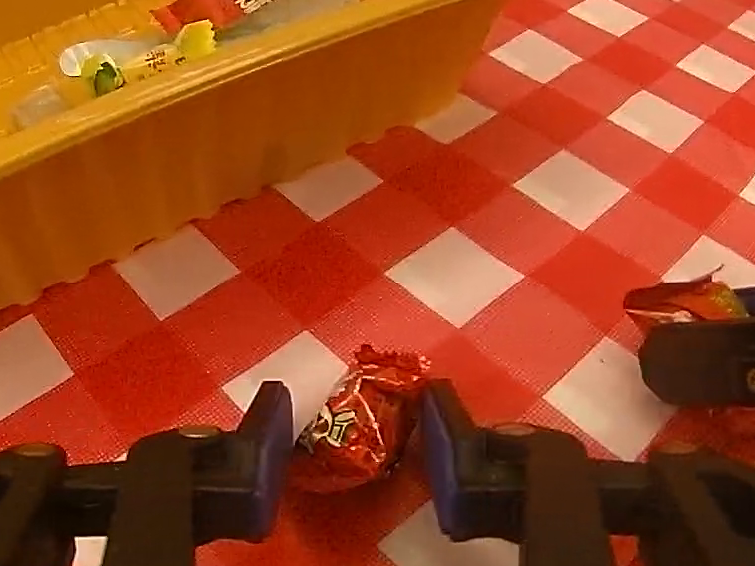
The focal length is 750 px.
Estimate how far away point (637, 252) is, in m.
0.21
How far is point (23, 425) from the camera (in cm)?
17.0
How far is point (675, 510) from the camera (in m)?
0.08
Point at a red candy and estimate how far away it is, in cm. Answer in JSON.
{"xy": [355, 433], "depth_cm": 14.0}
